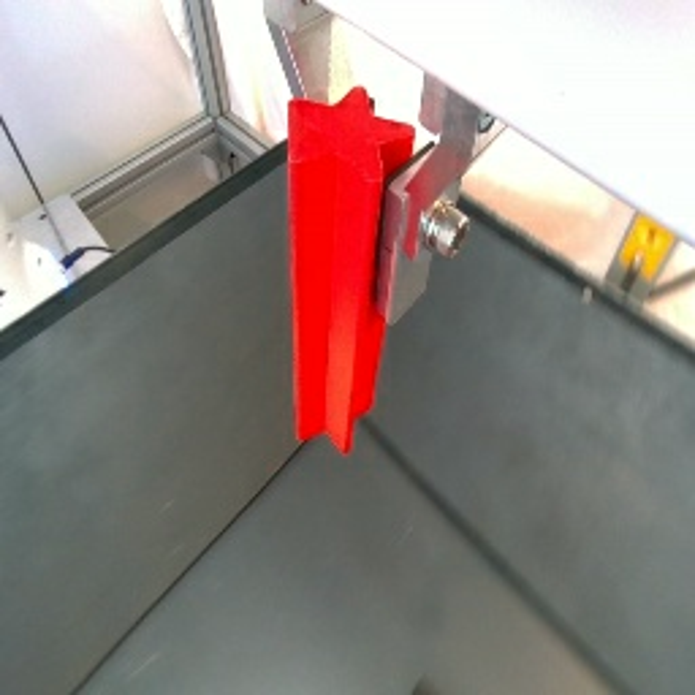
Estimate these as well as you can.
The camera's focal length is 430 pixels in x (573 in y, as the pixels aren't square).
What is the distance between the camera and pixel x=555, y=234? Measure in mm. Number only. 479
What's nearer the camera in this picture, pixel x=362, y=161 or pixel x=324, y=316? pixel x=362, y=161
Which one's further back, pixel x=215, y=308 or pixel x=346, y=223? pixel x=215, y=308
